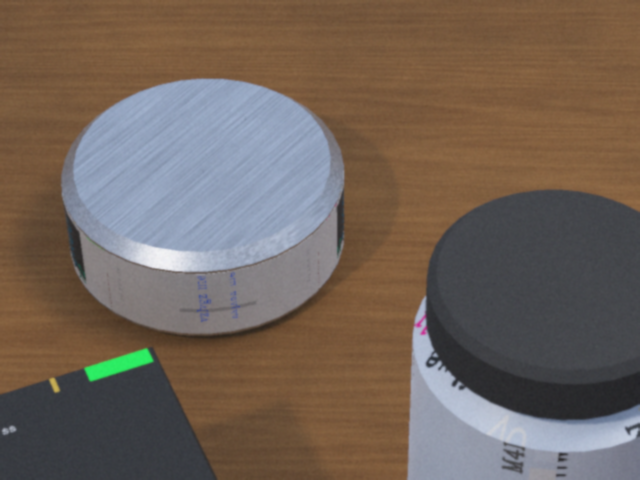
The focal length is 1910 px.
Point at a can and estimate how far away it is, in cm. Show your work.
Location: (204, 206)
Edge pixels: (64, 207), (343, 207)
Size in pixels = 343 − 64 = 279 px
Physical size ≈ 8.3 cm
Distance = focal length × physical size ÷ size in pixels = 1910 × 8.3 ÷ 279 = 56.8 cm
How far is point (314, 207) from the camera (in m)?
0.557
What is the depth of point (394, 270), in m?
0.586
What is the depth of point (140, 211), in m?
0.556
